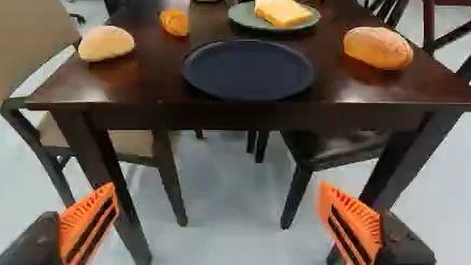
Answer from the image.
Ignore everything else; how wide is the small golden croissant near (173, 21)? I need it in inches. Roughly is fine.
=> Around 3 in across.
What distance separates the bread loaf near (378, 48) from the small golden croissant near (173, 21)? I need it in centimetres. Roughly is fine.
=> roughly 45 cm
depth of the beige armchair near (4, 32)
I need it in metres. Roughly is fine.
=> 0.71 m or so.
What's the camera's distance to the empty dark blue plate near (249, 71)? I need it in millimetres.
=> The depth is 493 mm.
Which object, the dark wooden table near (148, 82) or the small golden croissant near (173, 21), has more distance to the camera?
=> The farther one is the small golden croissant.
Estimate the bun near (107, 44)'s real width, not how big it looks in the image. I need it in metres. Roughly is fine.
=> Approximately 0.07 m.
